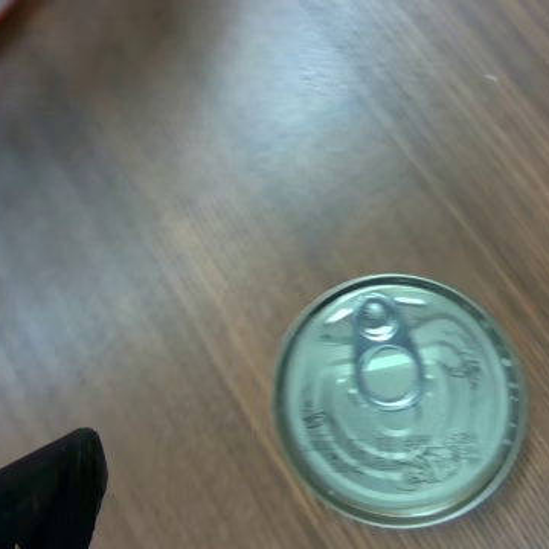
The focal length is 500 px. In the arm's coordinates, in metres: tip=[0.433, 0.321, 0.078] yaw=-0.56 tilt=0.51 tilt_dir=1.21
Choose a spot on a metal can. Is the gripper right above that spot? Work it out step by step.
Metal can: pixel (400, 398)
Spot straight below the gripper: (365, 394)
Offset right in the picture ≈ 0.011 m
Offset up in the picture ≈ -0.001 m
Picture right, in the arm's axes = (cos(yaw), sin(yaw)) = (cos(-0.56), sin(-0.56)) = (0.847, -0.531)
Picture up, in the arm's axes = (-sin(yaw), cos(yaw)) = (0.531, 0.847)
Move = offset right × picture right + offset up × picture up = 0.011 × (0.847, -0.531) + (-0.001) × (0.531, 0.847) = (0.009, -0.007) m
New position = tip + move = (0.433, 0.321) + (0.009, -0.007) = (0.442, 0.314) m
Distance to move = √(0.009² + (-0.007)²) = 0.011 m
Lined up (within 0.02 m)? 0.011 < 0.02, so yes
